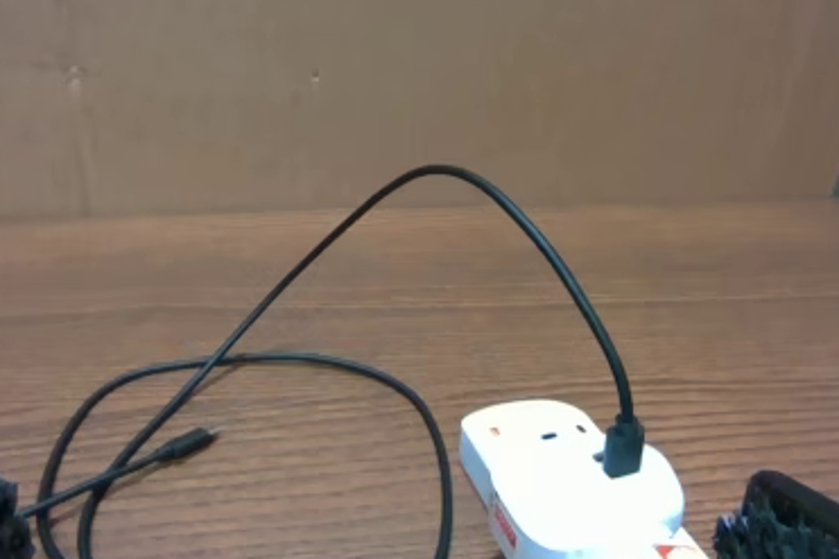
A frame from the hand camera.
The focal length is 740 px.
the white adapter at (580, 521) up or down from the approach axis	down
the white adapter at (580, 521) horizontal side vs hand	right
